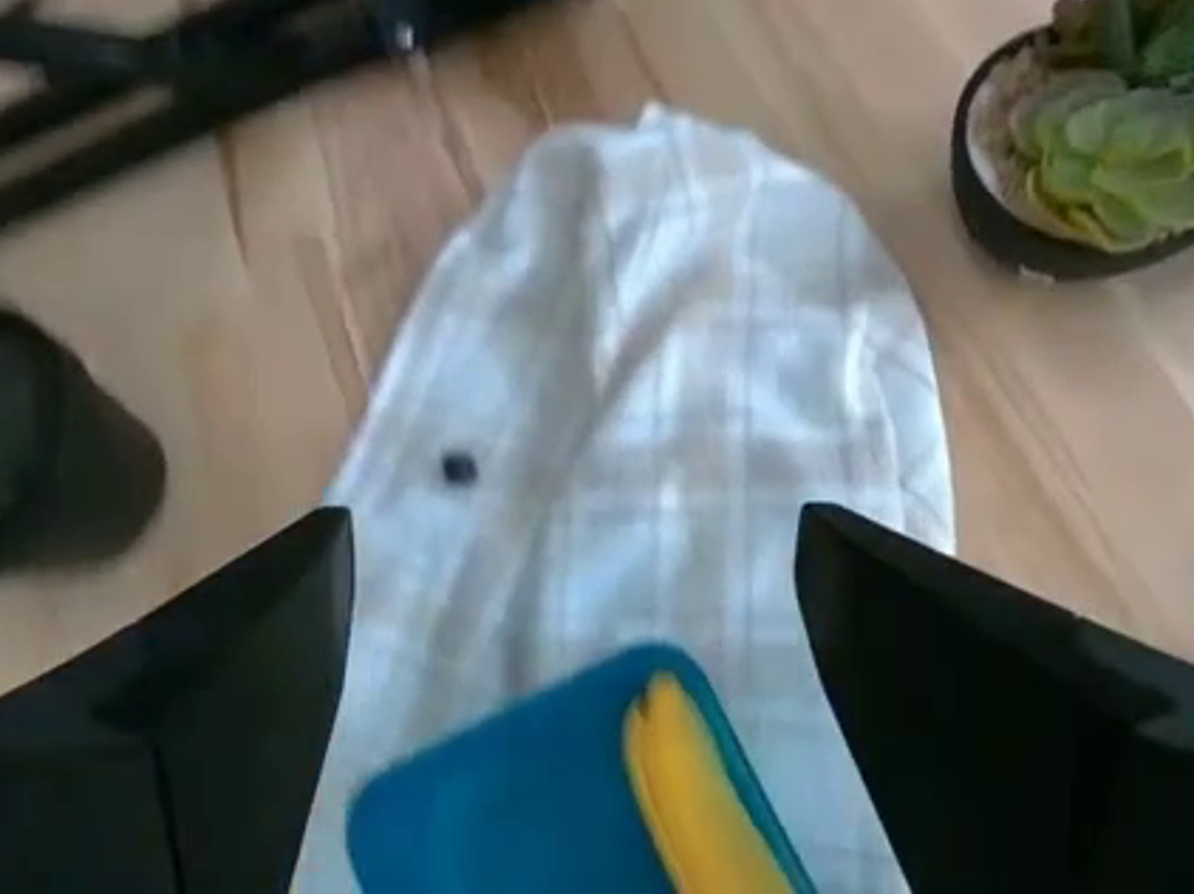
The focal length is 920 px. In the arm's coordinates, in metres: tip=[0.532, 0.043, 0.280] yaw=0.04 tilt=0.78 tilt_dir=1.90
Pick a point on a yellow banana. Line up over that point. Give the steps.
Yellow banana: at (717, 855)
Where the gripper would land: (710, 679)
Error right in the image ≈ -0.002 m
Error up in the image ≈ -0.054 m
Image right, in the arm's axes = (cos(yaw), sin(yaw)) = (cos(0.04), sin(0.04)) = (0.999, 0.040)
Image up, in the arm's axes = (-sin(yaw), cos(yaw)) = (-0.040, 0.999)
Move = error right × image right + error up × image up = -0.002 × (0.999, 0.040) + (-0.054) × (-0.040, 0.999) = (0.000, -0.054) m
Target = tip + move = (0.532, 0.043) + (0.000, -0.054) = (0.532, -0.011) m
Length of the move = √(0.000² + (-0.054)²) = 0.054 m
Lined up already (within 0.02 m)? 0.054 ≥ 0.02, so no
